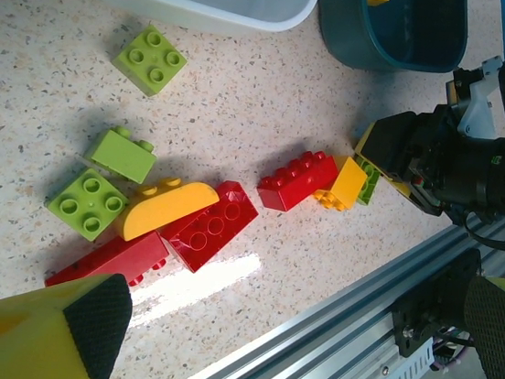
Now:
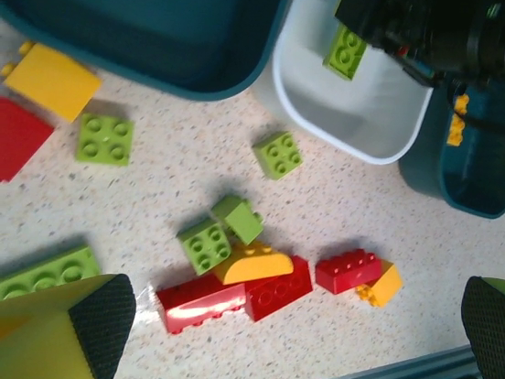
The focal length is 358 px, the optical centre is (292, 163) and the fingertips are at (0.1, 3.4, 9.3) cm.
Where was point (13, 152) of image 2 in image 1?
out of view
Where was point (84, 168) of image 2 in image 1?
out of view
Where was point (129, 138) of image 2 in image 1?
out of view
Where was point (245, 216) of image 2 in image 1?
[122, 148]
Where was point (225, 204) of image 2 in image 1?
[98, 144]
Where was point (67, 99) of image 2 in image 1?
out of view
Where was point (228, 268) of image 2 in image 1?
[124, 220]
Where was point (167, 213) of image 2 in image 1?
[17, 178]
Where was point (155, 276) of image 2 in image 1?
[35, 262]
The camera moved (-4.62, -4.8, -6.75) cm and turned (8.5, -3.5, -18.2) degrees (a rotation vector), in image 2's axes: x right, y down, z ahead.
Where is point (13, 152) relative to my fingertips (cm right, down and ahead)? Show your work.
Match in image 1: out of view, so can't triangulate
Depth ≈ 20.5 cm
Right of the camera ≈ -16.3 cm
Down from the camera ≈ -0.6 cm
From the fingertips = (right, down, depth) - fingertips = (-16.3, -0.6, 20.5) - (0.1, 3.4, 9.3) = (-16.4, -4.0, 11.2) cm
Between the fingers? no
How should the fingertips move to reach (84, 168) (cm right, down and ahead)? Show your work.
Match in image 1: out of view, so can't triangulate
Depth ≈ 24.4 cm
Right of the camera ≈ -14.4 cm
Down from the camera ≈ 0.4 cm
From the fingertips = (right, down, depth) - fingertips = (-14.4, 0.4, 24.4) - (0.1, 3.4, 9.3) = (-14.5, -3.0, 15.1) cm
Between the fingers? no
